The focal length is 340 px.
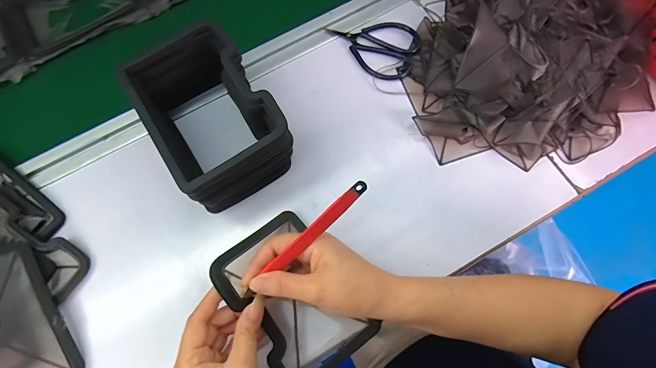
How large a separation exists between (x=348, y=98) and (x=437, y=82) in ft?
0.339

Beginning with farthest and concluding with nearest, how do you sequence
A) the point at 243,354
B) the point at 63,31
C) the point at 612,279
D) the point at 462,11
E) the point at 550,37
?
the point at 612,279 > the point at 63,31 > the point at 462,11 > the point at 550,37 > the point at 243,354

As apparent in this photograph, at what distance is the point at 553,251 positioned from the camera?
25.67 inches

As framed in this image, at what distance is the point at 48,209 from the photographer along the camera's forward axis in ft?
1.207

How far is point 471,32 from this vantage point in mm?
362

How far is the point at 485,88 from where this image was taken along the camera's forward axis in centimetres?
37.3

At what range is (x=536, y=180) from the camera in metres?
0.363

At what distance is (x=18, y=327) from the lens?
31.2 cm

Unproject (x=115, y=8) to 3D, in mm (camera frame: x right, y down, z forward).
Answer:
(-281, -233, 455)

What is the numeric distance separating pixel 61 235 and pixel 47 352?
0.111 meters

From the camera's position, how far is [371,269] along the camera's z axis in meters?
0.279

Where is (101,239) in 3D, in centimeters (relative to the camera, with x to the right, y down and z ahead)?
(-23.7, 5.8, 35.9)

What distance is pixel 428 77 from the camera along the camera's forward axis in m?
0.395

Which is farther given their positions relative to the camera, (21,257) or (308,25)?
(308,25)

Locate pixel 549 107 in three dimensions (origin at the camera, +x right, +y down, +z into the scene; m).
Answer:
(0.222, -0.076, 0.344)

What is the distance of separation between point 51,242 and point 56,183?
0.069 meters

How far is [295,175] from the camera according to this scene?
371 mm

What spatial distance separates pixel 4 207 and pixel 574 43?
61.6 centimetres

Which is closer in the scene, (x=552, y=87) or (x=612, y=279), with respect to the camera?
(x=552, y=87)

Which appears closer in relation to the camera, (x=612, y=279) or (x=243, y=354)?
(x=243, y=354)

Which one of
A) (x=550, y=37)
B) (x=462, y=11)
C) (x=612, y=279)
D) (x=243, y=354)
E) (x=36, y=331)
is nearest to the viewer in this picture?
(x=243, y=354)

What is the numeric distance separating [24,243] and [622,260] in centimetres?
139.8

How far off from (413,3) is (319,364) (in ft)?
1.391
